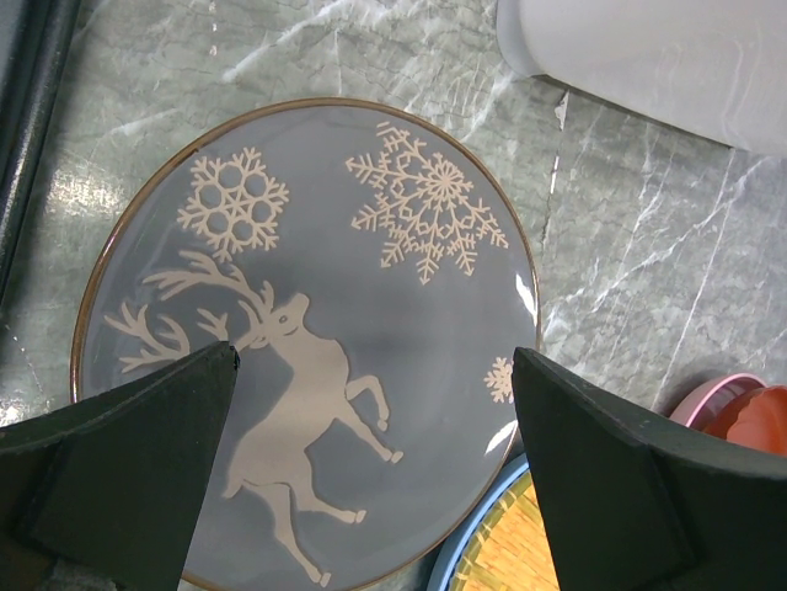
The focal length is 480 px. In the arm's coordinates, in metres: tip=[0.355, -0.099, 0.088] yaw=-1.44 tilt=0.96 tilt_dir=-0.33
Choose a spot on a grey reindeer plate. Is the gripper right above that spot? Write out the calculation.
Grey reindeer plate: pixel (326, 234)
Where the gripper would land: (295, 332)
Error right in the picture ≈ 0.013 m
Error up in the picture ≈ 0.042 m
Picture right, in the arm's axes = (cos(yaw), sin(yaw)) = (cos(-1.44), sin(-1.44)) = (0.130, -0.991)
Picture up, in the arm's axes = (-sin(yaw), cos(yaw)) = (0.991, 0.130)
Move = error right × picture right + error up × picture up = 0.013 × (0.130, -0.991) + 0.042 × (0.991, 0.130) = (0.043, -0.007) m
Goal = tip + move = (0.355, -0.099) + (0.043, -0.007) = (0.398, -0.106) m
Length of the move = √(0.043² + (-0.007)²) = 0.044 m
Lined up (within 0.02 m)? 0.044 ≥ 0.02, so no
